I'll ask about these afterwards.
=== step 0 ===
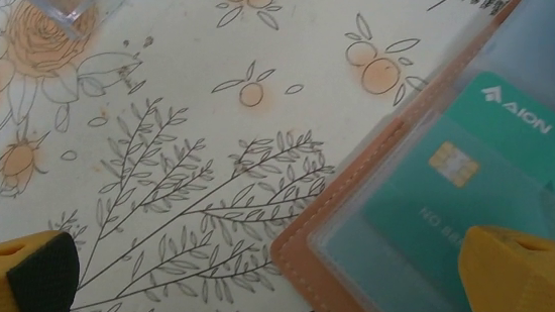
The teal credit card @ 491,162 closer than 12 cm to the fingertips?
yes
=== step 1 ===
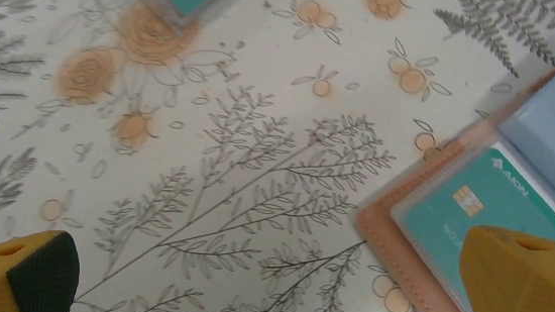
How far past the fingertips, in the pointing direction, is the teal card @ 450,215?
5.4 cm
